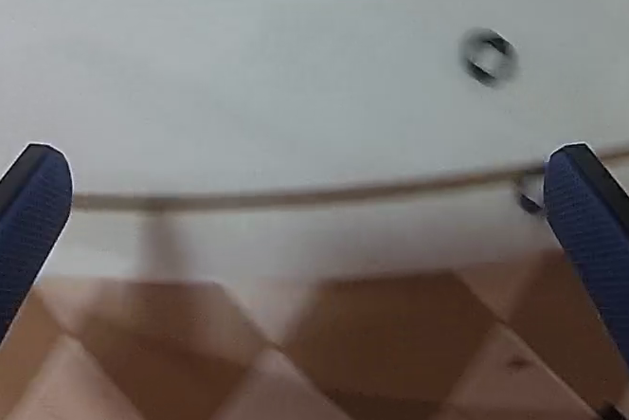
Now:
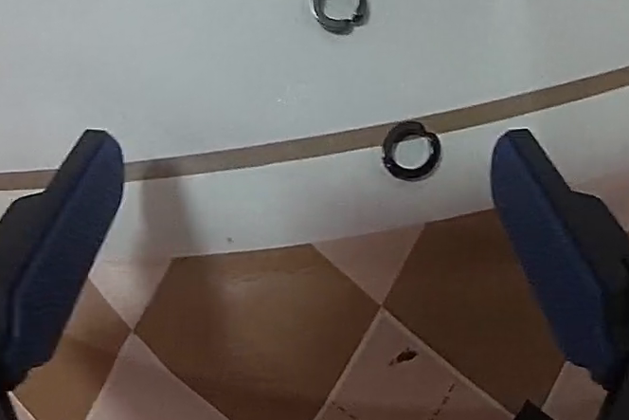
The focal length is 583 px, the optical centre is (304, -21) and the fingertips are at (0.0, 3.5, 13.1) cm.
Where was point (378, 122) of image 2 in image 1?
[514, 163]
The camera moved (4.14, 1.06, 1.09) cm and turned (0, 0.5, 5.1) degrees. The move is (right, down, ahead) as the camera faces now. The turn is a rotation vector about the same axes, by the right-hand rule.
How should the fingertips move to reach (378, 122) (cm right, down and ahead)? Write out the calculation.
Same point in image 1: (514, 163)
Lens distortion: too large to triangulate
Depth ≈ 13.3 cm
Right of the camera = (x - centre x) · depth / focal length = (378 - 304) · 13.3 / 583 = 1.7 cm
Down from the camera = (y - centre y) · depth / focal length = (122 - (-21)) · 13.3 / 583 = 3.3 cm
Offset = (right, down, depth) - fingertips = (1.7, 3.3, 13.3) - (0.0, 3.5, 13.1) = (1.7, -0.2, 0.2) cm
Between the fingers? yes
